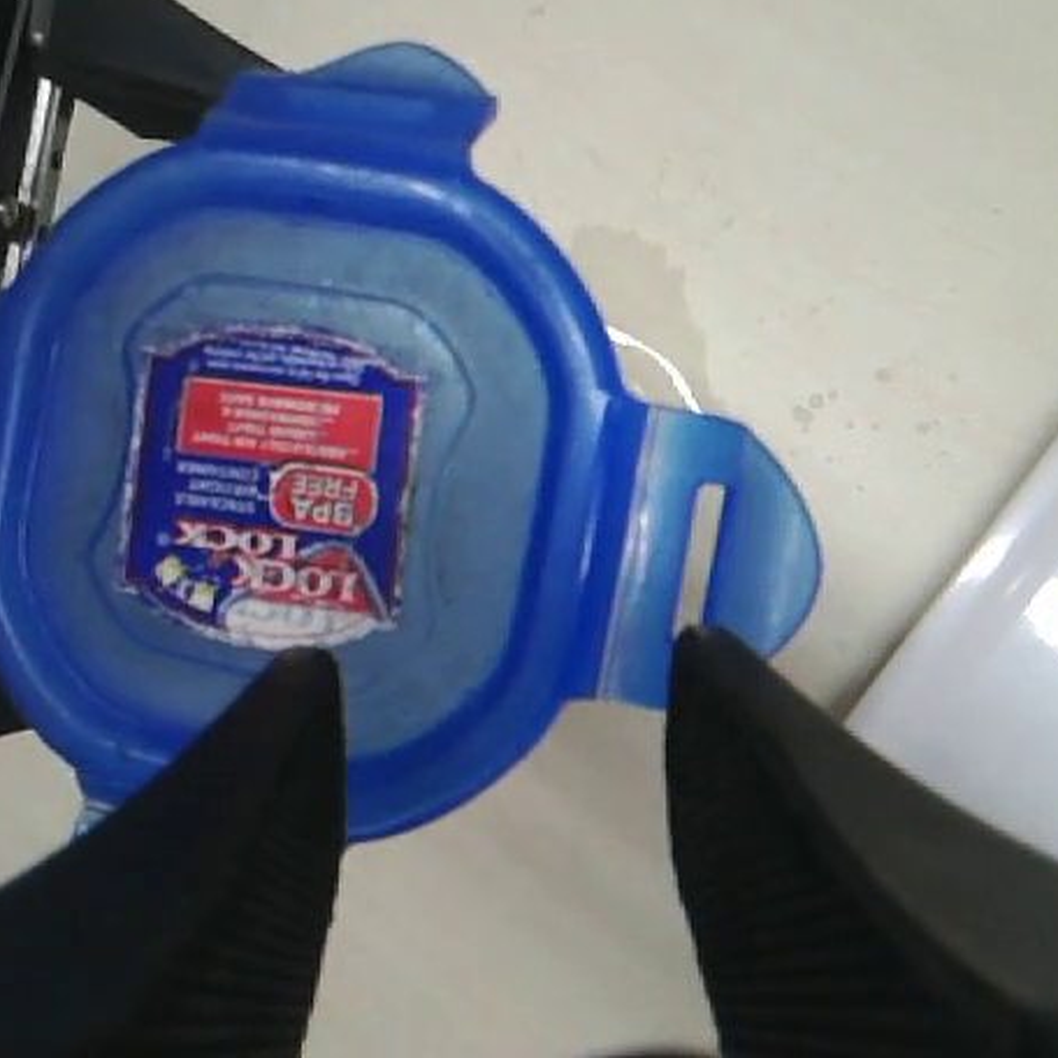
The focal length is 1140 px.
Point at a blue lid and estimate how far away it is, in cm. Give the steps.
Location: (298, 395)
Opposite edges: (91, 193), (526, 751)
Size in the image = √((526 − 91)² + (751 − 193)²) = 708 px
Physical size ≈ 9.2 cm
Distance = focal length × physical size ÷ size in the image = 1140 × 9.2 ÷ 708 = 14.8 cm
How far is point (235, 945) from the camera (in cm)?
7.5
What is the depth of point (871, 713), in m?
0.294
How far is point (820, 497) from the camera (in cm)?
30.3
